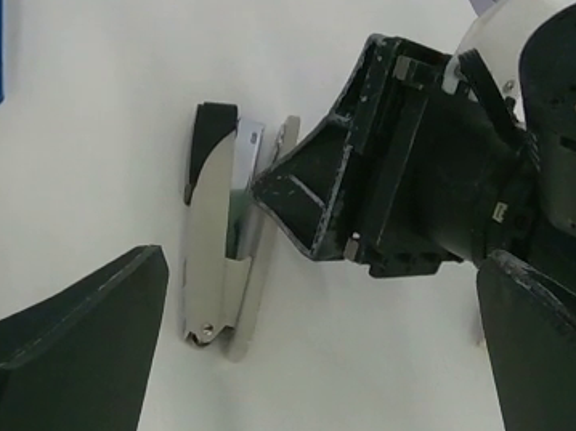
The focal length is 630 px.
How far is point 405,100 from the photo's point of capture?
0.25m

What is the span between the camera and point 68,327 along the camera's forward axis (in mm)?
98

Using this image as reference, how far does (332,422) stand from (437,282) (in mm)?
119

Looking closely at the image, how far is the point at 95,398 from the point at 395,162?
168 millimetres

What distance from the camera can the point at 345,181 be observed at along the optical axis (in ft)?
0.87

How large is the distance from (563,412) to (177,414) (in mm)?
255

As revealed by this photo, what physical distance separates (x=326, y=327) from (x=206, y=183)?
0.11 meters

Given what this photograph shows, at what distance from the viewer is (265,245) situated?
1.157 ft

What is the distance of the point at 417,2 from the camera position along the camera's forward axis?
0.53 meters

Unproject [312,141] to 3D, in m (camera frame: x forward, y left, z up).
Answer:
(0.297, -0.012, 0.035)

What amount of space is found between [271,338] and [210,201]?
0.276 feet

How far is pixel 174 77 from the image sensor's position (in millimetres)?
404

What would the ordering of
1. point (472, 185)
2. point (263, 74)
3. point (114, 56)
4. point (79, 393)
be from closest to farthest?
point (79, 393), point (472, 185), point (114, 56), point (263, 74)

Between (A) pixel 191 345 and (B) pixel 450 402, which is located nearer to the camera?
(A) pixel 191 345

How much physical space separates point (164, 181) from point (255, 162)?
2.15 inches

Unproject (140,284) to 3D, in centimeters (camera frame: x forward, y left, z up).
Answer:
(13.3, 3.1, -1.4)

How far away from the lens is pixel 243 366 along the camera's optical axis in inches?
13.47

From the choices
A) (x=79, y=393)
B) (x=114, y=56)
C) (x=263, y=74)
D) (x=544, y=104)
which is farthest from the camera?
(x=263, y=74)

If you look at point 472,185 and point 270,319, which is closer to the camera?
point 472,185

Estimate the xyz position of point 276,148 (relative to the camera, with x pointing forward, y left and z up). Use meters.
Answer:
(0.387, 0.007, 0.042)

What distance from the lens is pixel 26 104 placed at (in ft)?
1.18

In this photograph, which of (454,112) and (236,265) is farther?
(236,265)

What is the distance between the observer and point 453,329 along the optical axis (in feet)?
1.31
